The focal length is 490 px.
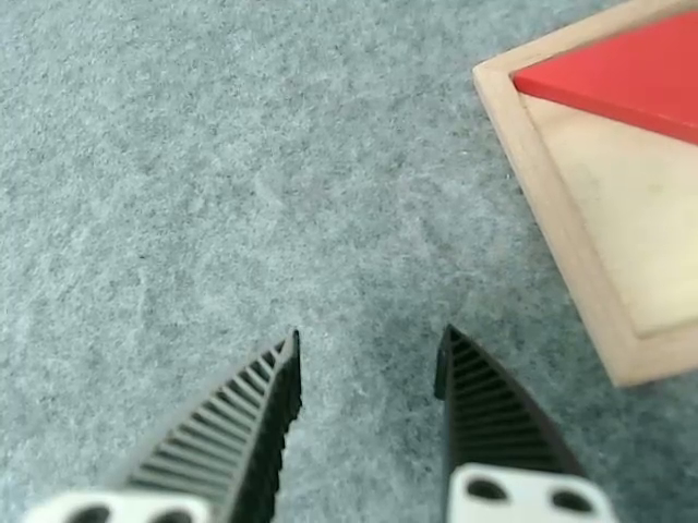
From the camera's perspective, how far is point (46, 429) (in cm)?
20.1

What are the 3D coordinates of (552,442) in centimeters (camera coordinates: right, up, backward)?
(3.7, -3.3, -8.9)

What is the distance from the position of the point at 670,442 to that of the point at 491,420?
0.215ft

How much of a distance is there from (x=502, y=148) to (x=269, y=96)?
0.106 meters

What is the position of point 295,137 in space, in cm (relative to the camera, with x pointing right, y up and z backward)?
(-2.2, 5.2, -20.6)

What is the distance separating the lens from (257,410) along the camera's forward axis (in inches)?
3.85

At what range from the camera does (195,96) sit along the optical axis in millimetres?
236

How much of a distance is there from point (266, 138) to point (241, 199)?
1.15 inches

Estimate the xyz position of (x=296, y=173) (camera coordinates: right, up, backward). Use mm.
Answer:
(-21, 36, -199)

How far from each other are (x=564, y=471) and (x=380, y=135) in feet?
0.455

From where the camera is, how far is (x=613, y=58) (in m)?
0.161

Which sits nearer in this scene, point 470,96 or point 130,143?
point 470,96

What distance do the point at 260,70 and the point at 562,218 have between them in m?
0.149

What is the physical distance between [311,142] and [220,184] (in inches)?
1.71

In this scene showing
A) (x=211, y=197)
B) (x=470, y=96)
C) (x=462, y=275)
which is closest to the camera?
(x=462, y=275)

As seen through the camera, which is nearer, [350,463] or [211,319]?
[350,463]

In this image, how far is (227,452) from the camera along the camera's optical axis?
0.087m

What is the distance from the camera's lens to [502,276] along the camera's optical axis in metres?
0.157

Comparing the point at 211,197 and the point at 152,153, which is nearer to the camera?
the point at 211,197

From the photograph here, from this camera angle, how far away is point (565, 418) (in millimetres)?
138

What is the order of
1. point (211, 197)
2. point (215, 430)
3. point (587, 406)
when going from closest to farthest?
point (215, 430) → point (587, 406) → point (211, 197)

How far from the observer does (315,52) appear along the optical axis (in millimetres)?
217

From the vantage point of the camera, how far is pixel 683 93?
14.8 centimetres
